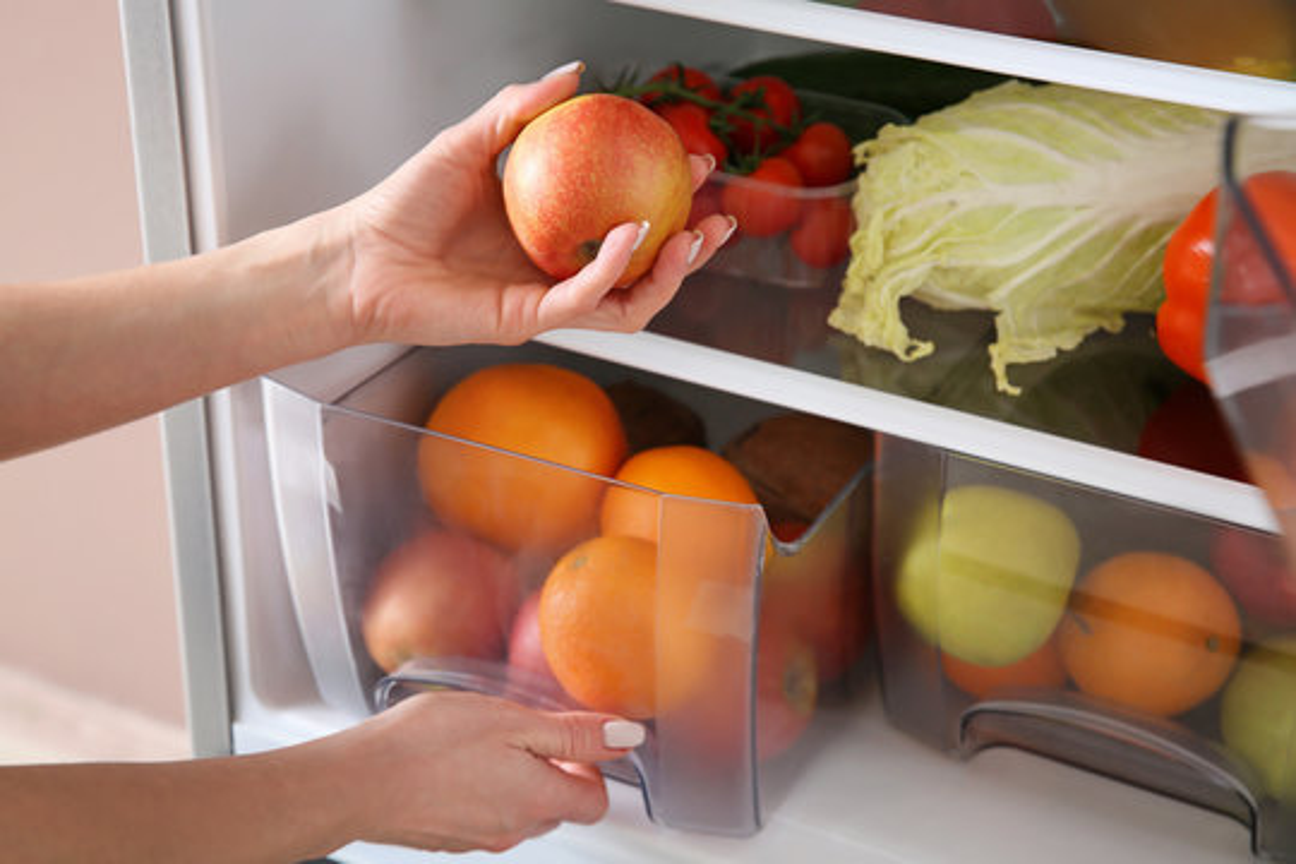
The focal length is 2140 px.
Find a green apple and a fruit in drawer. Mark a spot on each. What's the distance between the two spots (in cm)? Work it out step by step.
Green apple: pixel (987, 572), depth ≈ 94.4 cm
Fruit in drawer: pixel (524, 430), depth ≈ 98.3 cm
Difference in the image plane ≈ 21.6 cm
Depth difference = 98.3 - 94.4 = 3.9 cm
Straight-line distance = sqrt(difference in the image plane^2 + depth difference^2) = sqrt(21.6^2 + 3.9^2) = 21.9 cm
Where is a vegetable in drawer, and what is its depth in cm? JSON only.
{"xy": [1021, 217], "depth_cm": 92.3}
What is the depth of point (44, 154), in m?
1.030
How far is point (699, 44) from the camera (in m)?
1.131
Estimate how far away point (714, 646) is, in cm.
93.2
